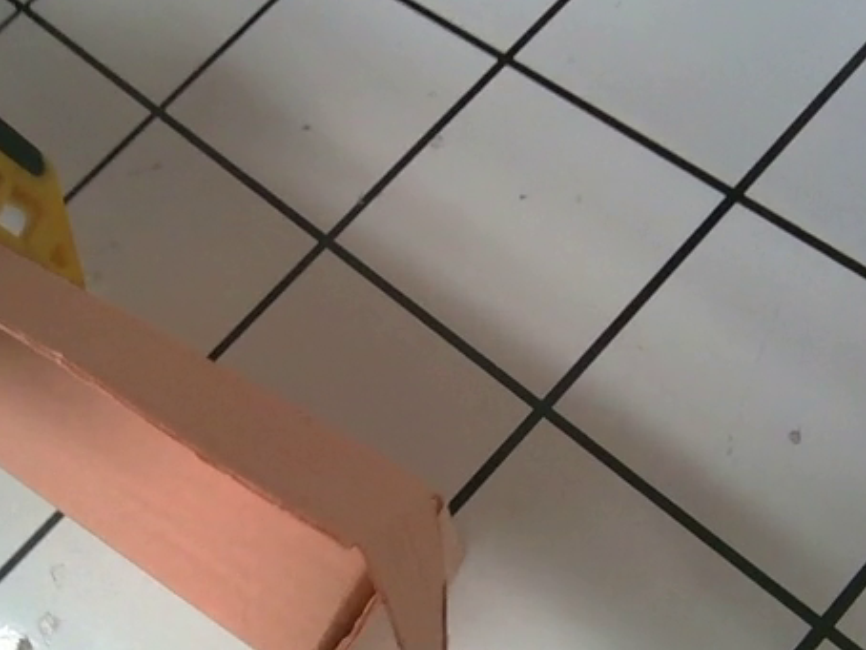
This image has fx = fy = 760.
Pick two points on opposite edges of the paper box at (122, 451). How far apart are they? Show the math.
Actual size ≈ 4.1 cm
Endpoints: (82, 523), (181, 346)
Size in the image = √((181 - 82)² + (523 - 346)²) = 203 px
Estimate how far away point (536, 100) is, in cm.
27.9
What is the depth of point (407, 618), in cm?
13.6
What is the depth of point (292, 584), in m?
0.13
